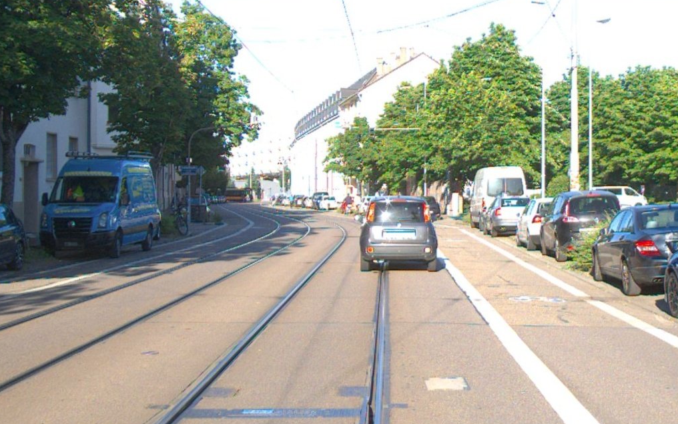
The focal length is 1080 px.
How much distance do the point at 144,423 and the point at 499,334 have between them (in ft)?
19.0

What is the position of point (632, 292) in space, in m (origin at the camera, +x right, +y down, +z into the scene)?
(4.86, 1.27, 17.59)

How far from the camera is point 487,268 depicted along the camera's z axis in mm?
24082

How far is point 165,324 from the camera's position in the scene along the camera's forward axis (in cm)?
1362

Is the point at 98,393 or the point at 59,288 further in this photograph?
the point at 59,288

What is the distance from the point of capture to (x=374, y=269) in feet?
77.3

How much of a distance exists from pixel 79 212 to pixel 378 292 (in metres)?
13.0

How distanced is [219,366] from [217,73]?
218 feet

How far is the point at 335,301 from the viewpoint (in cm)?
1632

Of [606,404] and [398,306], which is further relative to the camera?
[398,306]

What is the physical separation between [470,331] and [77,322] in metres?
5.02

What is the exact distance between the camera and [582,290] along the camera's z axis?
18698 mm

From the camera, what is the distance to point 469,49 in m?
67.7

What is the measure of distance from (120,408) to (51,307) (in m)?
8.22

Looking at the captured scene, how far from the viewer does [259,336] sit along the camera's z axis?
1270 centimetres

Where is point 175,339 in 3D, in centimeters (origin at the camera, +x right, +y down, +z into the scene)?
(-180, 134, 1211)

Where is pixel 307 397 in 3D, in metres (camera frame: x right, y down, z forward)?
(-0.24, 1.39, 8.54)

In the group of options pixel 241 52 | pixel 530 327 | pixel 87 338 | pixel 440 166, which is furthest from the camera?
pixel 241 52

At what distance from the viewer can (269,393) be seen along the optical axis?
8.85m

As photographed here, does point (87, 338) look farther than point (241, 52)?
No

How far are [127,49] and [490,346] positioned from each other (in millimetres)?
18610

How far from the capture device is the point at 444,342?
11.8m

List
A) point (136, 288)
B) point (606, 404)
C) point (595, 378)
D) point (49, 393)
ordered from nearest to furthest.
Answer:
point (606, 404)
point (49, 393)
point (595, 378)
point (136, 288)
